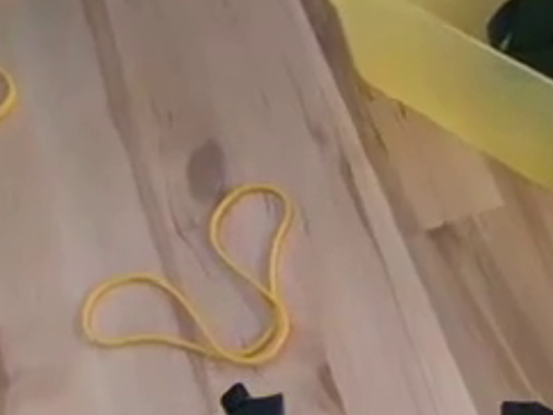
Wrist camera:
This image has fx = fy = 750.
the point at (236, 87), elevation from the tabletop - 0 centimeters.
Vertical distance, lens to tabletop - 27 centimeters.
